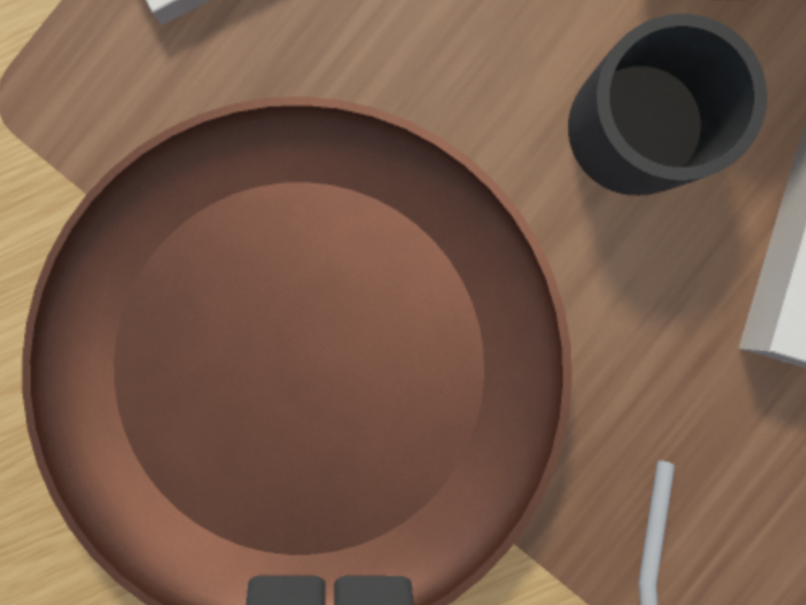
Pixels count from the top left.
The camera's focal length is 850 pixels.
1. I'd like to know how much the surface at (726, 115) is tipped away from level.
roughly 89°
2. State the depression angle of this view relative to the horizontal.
roughly 88°
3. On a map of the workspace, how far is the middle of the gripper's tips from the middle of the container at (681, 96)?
roughly 129 mm
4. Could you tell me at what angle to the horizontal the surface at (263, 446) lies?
roughly 0°
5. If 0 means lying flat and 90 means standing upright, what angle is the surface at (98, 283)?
roughly 21°
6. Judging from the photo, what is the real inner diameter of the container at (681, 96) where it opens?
roughly 39 mm
